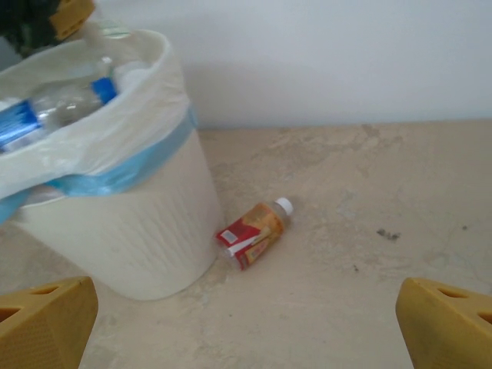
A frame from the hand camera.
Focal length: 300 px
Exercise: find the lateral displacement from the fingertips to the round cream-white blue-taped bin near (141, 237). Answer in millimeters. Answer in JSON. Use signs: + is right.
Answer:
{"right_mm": -119}
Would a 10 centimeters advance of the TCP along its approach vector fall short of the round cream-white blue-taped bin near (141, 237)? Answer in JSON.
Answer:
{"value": true}
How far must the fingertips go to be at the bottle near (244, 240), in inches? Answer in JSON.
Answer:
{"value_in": 12.9}
